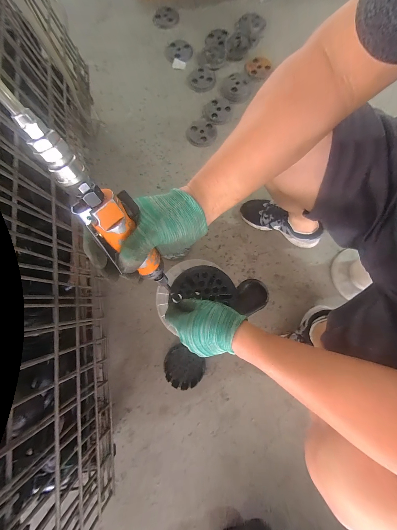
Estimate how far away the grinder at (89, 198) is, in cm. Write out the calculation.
Edges: (30, 110), (159, 285)
Actual span ~ 24.1 cm
Span in pixels = sqrt((159 - 30)**2 + (285 - 110)**2) = 217 px
Focal length ~ 200 px
Depth = focal length * actual span / span in pixels = 200 * 24.1 / 217 = 22.2 cm
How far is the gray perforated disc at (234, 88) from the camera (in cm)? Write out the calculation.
Edges: (219, 88), (252, 88)
Actual span ~ 14.3 cm
Span in pixels = 252 - 219 = 33 px
Depth = focal length * actual span / span in pixels = 200 * 14.3 / 33 = 86.7 cm
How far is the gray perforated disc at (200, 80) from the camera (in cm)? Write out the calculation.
Edges: (187, 80), (216, 80)
Actual span ~ 12.6 cm
Span in pixels = 216 - 187 = 29 px
Depth = focal length * actual span / span in pixels = 200 * 12.6 / 29 = 86.9 cm
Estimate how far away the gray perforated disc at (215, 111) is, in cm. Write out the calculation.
Edges: (202, 111), (231, 111)
Actual span ~ 12.6 cm
Span in pixels = 231 - 202 = 29 px
Depth = focal length * actual span / span in pixels = 200 * 12.6 / 29 = 86.9 cm
